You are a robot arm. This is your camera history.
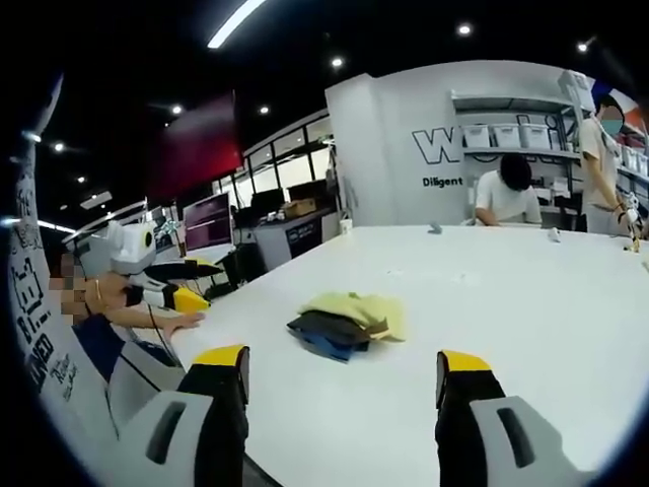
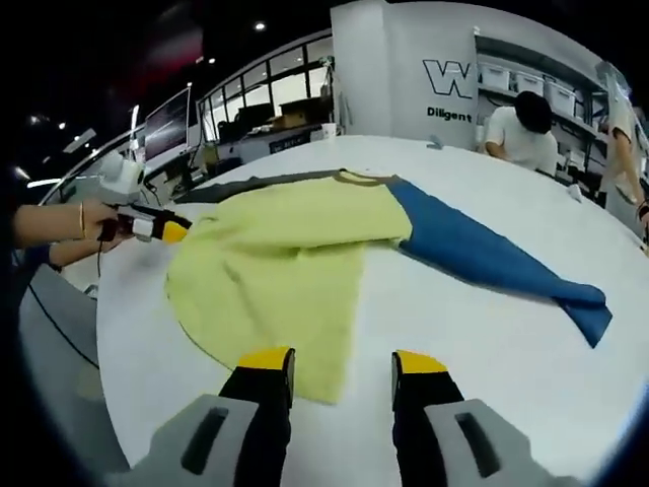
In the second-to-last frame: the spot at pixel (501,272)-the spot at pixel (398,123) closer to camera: The spot at pixel (501,272)
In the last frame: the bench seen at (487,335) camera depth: 13 cm
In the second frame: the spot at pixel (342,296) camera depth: 18 cm
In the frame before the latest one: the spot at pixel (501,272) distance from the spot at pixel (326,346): 53 cm
